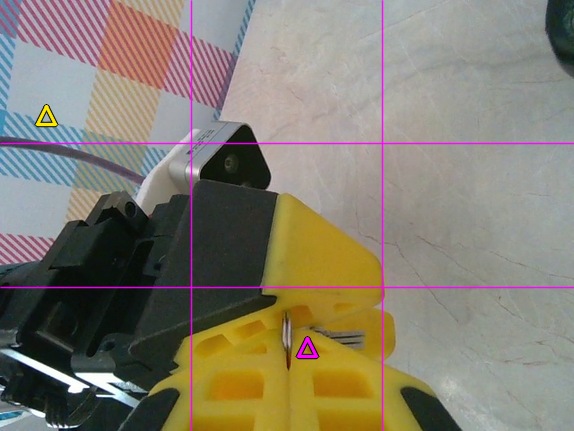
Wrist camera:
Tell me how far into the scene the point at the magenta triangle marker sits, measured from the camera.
about 81 mm

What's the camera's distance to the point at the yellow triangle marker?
about 467 mm

